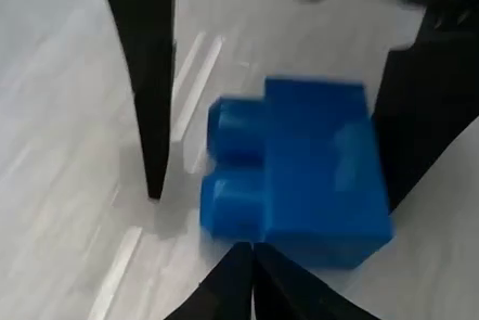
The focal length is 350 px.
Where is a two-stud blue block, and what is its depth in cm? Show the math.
Position in the image: (294, 193)
Endpoints: (216, 167), (381, 177)
Size in the image = √((381 - 216)² + (177 - 167)²) = 165 px
Actual size ≈ 5.4 cm
Distance from the camera = focal length · actual size / size in the image = 350 · 5.4 / 165 = 11.5 cm
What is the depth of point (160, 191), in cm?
13.6
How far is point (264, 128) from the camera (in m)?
0.119
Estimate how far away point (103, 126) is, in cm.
15.6
